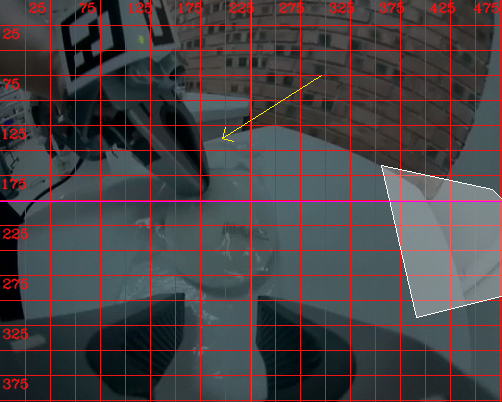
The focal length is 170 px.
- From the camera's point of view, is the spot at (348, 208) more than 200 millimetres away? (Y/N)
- Y
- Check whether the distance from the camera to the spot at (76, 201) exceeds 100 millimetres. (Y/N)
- Y
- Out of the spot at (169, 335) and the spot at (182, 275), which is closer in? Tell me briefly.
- The spot at (169, 335), by the look of it.
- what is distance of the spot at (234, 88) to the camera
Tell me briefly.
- Close to 743 millimetres.
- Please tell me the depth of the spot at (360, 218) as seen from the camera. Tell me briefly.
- Depth: 249 millimetres.
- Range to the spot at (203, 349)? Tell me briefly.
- Depth: 85 millimetres.
